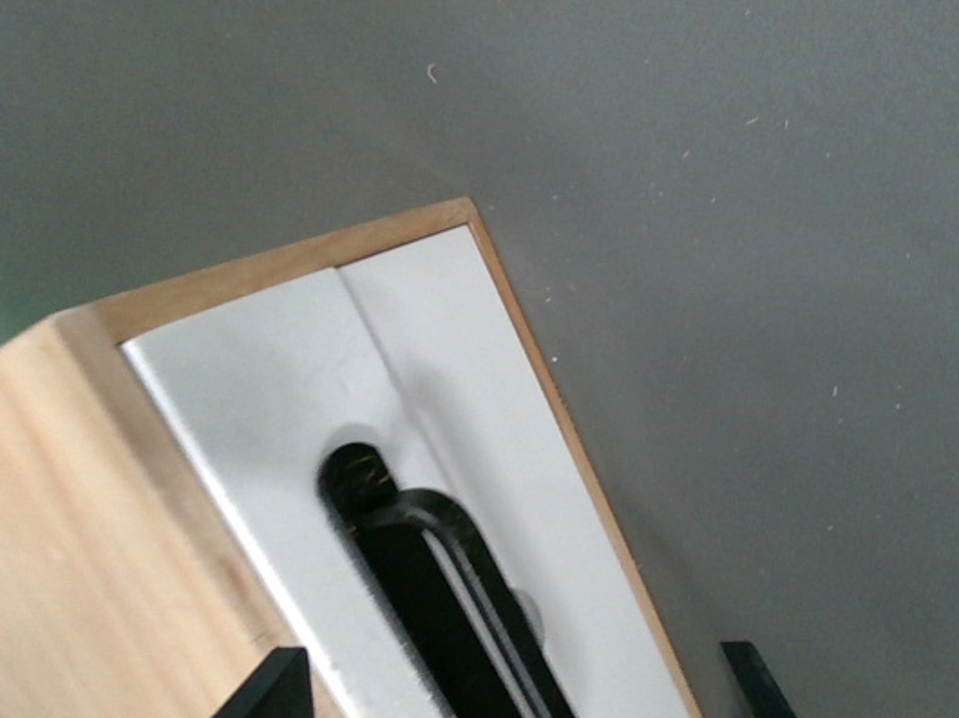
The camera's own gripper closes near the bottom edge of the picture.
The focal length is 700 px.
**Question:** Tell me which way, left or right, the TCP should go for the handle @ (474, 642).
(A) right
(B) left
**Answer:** (B)

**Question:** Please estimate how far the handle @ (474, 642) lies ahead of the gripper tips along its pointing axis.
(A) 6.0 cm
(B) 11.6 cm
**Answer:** (A)

